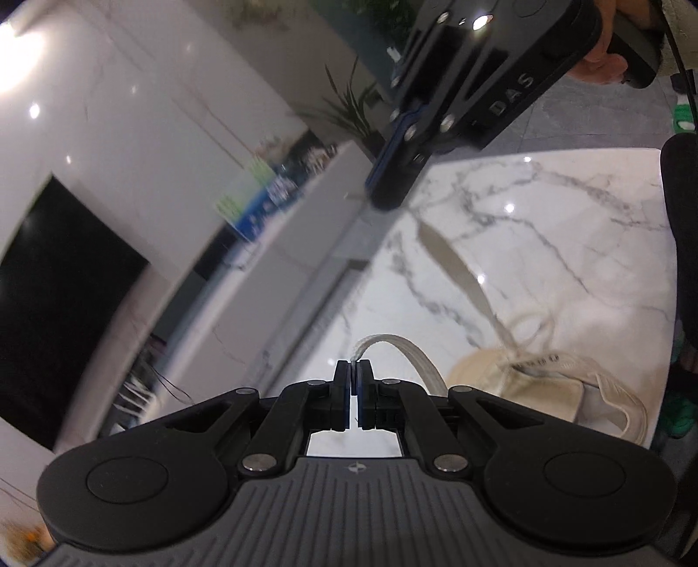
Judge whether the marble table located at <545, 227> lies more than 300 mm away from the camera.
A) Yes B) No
A

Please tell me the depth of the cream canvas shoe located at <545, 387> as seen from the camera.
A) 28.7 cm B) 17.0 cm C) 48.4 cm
A

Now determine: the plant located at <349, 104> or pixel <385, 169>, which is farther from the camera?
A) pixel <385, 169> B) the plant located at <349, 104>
B

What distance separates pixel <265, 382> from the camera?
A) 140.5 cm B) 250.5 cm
A

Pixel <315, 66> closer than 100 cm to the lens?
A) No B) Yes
A

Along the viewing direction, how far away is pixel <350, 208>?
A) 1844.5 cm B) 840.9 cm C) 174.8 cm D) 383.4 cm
C

